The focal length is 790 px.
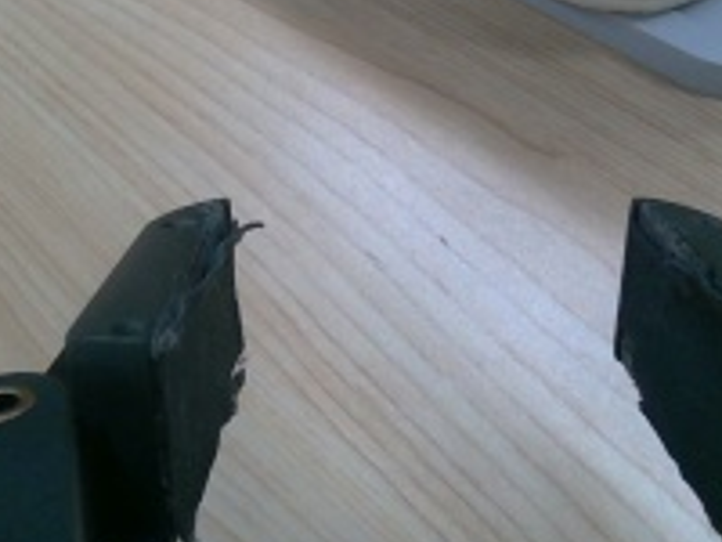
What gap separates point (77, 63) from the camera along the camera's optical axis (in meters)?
0.237

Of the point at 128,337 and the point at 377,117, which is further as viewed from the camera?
the point at 377,117

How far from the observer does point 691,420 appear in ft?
0.280

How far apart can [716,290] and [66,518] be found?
0.063 m

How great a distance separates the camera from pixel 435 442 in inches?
6.69

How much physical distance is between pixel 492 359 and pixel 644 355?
0.079 meters

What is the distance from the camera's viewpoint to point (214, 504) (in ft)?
0.577

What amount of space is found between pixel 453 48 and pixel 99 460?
16.2cm

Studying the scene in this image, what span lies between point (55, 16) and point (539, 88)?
0.512 ft

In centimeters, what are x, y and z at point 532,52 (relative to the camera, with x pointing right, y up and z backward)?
(4.5, 5.7, -20.1)

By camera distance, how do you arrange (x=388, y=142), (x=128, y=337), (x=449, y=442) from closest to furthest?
1. (x=128, y=337)
2. (x=449, y=442)
3. (x=388, y=142)

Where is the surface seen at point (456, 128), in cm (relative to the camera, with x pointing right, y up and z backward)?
(2.4, 3.6, -19.8)

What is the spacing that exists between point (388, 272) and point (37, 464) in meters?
0.130

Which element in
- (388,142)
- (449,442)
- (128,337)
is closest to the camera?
(128,337)

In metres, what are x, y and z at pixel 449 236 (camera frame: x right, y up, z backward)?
(0.021, 0.008, -0.187)

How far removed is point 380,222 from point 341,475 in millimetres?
60

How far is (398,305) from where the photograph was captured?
184 mm

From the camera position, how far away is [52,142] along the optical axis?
0.744 ft

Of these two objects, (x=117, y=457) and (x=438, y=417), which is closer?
(x=117, y=457)

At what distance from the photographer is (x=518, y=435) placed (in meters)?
0.167

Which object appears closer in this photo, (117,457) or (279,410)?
(117,457)

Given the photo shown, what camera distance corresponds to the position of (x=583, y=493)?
0.160 m

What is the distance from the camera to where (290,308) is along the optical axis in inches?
7.46
